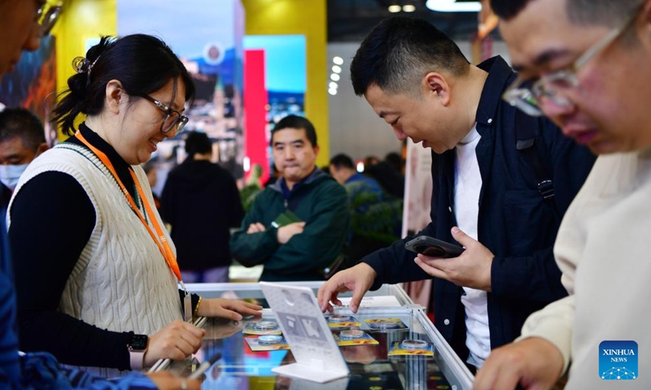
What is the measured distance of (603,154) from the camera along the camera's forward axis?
1.15 metres

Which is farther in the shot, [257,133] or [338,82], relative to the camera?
[338,82]

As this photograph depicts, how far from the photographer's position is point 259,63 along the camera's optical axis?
491 inches

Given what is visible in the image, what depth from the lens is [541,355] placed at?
1.14 metres

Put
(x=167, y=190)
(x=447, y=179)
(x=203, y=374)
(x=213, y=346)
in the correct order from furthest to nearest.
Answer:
(x=167, y=190) → (x=447, y=179) → (x=213, y=346) → (x=203, y=374)

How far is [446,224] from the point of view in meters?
2.16

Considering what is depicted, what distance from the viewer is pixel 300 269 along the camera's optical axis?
375 centimetres

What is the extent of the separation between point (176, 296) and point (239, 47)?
25.7 feet

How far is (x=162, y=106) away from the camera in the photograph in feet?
6.82

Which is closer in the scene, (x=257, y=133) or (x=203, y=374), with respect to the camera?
(x=203, y=374)

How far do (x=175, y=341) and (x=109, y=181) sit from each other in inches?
21.6

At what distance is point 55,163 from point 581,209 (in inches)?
52.2

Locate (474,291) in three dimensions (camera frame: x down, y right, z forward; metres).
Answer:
(0.29, 0.45, 2.01)

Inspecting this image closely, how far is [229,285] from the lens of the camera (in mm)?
2635

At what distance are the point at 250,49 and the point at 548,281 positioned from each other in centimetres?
1159

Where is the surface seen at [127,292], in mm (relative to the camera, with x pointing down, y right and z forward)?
(276, -557, 1890)

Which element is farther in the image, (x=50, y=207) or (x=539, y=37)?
(x=50, y=207)

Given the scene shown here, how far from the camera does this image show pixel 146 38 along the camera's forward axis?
2.12 metres

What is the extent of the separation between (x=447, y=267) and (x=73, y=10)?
35.5 ft

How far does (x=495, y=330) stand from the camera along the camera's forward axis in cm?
189

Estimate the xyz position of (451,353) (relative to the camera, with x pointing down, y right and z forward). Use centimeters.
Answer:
(36, 28, 150)

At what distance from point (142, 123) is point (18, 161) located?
1.87 metres

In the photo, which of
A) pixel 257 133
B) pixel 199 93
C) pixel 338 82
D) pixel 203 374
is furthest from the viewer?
pixel 338 82
